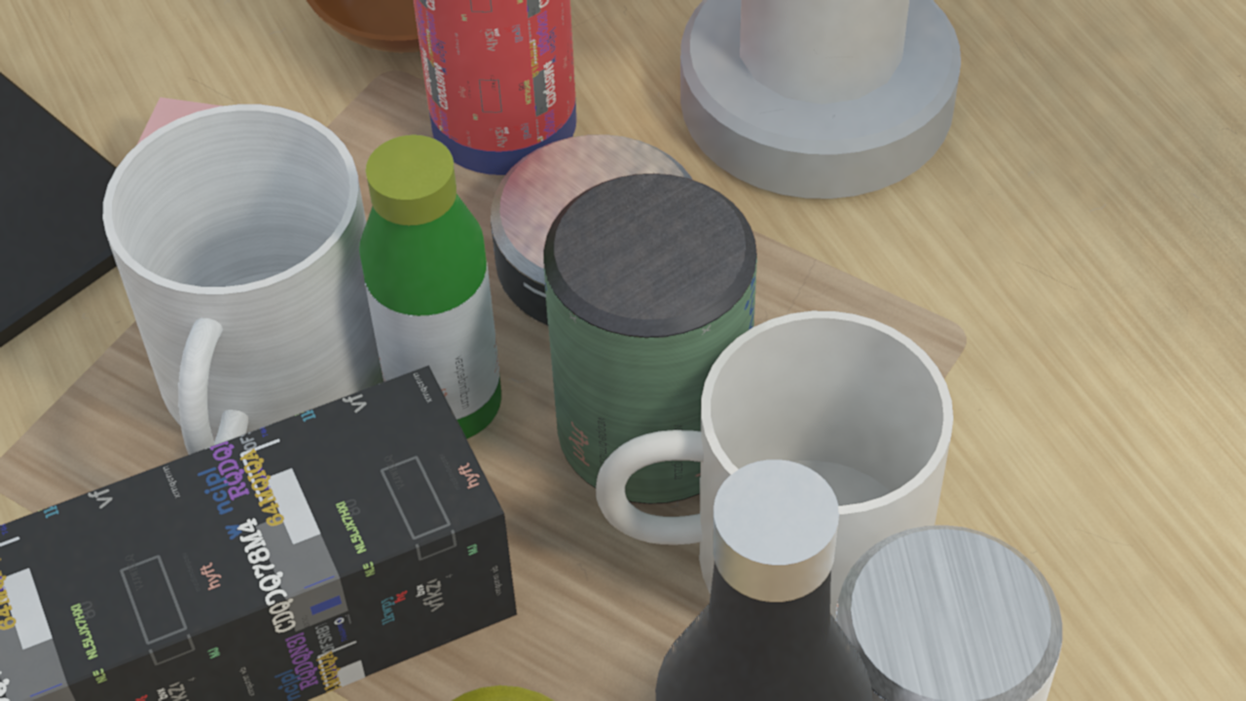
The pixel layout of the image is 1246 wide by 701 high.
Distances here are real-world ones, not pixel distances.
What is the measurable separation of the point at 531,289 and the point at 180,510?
17.9cm

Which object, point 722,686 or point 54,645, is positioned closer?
point 722,686

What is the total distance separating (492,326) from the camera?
75.5cm

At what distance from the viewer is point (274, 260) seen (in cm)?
82.6

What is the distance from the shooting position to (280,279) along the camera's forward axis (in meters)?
0.707

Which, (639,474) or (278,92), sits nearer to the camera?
(639,474)

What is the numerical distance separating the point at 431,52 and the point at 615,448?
0.647 ft

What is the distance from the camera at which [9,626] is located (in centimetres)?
65.7

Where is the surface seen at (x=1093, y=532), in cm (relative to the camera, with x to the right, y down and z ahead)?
(17.5, 6.7, 75.2)

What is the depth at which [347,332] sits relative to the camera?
29.65 inches

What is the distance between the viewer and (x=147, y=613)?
659 millimetres

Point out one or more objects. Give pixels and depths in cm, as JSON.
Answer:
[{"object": "can", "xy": [642, 317], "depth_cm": 67.7}, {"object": "bottle", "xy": [429, 278], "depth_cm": 70.7}]

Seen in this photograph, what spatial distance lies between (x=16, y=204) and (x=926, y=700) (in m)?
0.464

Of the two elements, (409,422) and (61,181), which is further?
(61,181)

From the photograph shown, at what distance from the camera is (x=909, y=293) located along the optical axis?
823 mm

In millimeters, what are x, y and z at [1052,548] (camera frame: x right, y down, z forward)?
(159, 73, 748)

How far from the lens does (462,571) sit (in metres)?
0.696

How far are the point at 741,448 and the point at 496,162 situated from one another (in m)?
0.191
